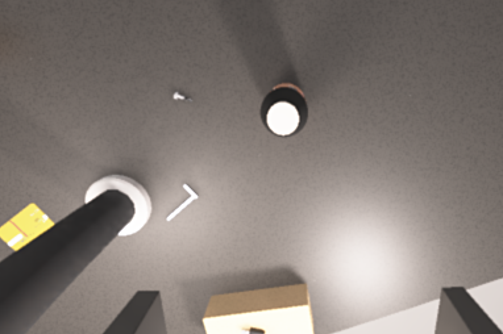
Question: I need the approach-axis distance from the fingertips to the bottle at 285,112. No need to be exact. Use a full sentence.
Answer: The forward offset of the bottle at 285,112 from the gripper's fingertips along the approach axis is 28 centimetres.

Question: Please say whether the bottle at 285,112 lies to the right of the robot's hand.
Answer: no

